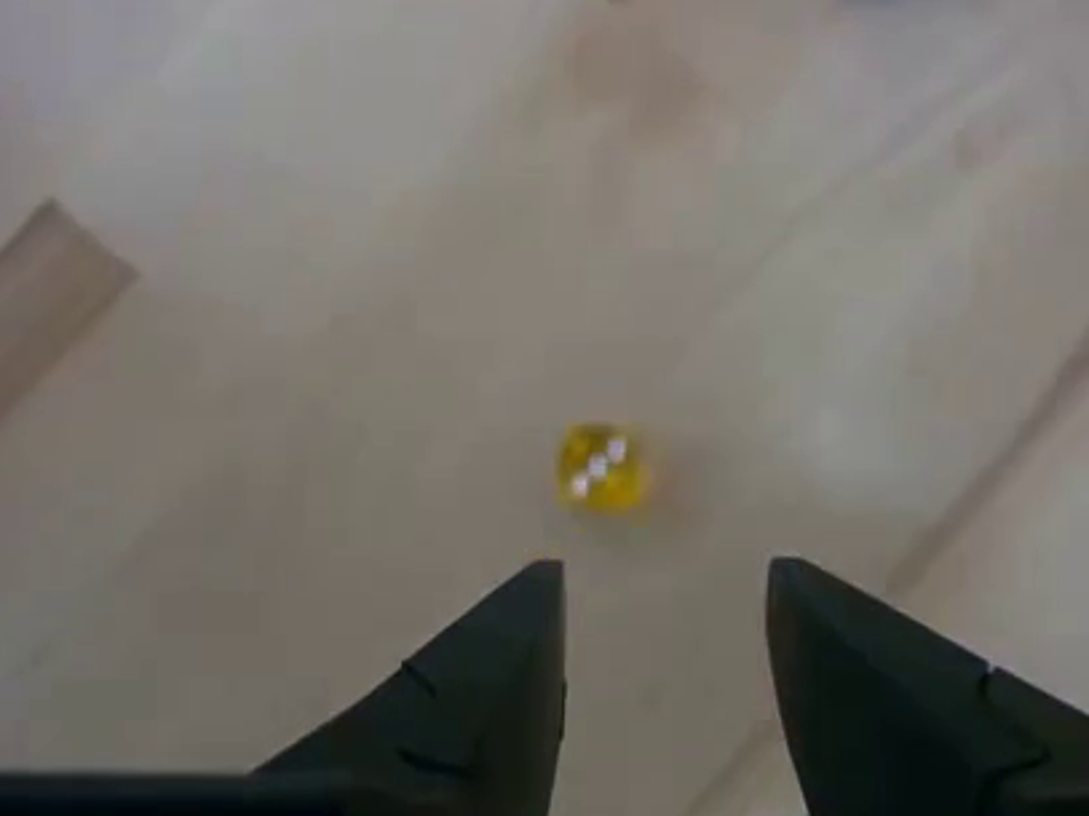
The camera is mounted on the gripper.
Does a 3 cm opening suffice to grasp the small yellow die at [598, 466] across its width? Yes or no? yes
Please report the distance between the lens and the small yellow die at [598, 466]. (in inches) 6.0 in
